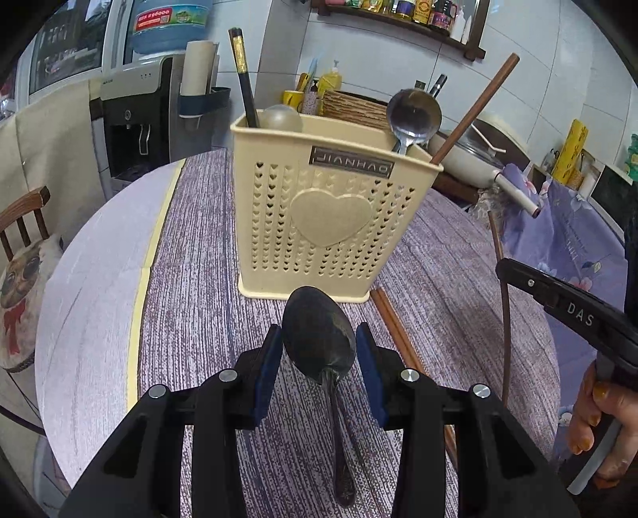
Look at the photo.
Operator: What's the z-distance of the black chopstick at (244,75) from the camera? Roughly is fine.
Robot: 5 inches.
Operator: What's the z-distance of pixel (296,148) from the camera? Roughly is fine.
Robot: 5 inches.
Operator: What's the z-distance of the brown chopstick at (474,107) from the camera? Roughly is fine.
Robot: 5 inches.
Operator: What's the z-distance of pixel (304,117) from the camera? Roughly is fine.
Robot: 7 inches.
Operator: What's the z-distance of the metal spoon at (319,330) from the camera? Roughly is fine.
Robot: 4 inches.
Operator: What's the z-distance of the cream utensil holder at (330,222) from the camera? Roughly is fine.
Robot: 7 inches.
